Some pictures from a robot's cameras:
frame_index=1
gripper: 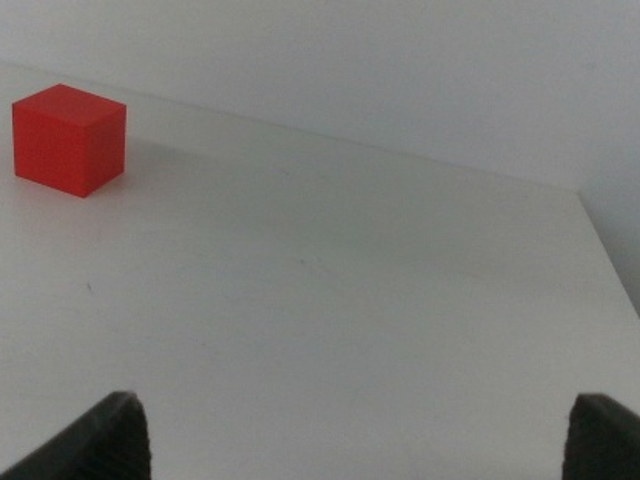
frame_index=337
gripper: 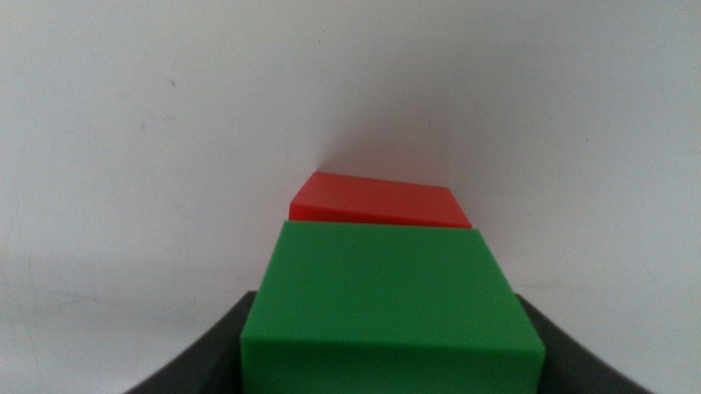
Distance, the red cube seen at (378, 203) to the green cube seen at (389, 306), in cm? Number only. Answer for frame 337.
5.3
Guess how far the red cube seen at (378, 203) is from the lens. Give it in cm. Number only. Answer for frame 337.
13.9
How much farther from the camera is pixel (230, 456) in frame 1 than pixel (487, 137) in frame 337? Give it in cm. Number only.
12.5
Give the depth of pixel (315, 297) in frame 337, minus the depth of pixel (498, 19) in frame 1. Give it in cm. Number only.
-48.1
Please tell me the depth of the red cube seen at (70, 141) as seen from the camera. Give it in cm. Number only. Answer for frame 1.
44.2
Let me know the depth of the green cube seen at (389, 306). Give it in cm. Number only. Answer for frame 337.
8.9
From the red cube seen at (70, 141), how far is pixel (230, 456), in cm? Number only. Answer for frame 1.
24.3
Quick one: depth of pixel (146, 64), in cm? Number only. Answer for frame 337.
17.5
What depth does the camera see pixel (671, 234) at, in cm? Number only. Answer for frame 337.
17.7
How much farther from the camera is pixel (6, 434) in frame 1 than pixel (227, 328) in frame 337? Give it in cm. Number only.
18.8
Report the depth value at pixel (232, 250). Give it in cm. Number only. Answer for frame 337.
18.6
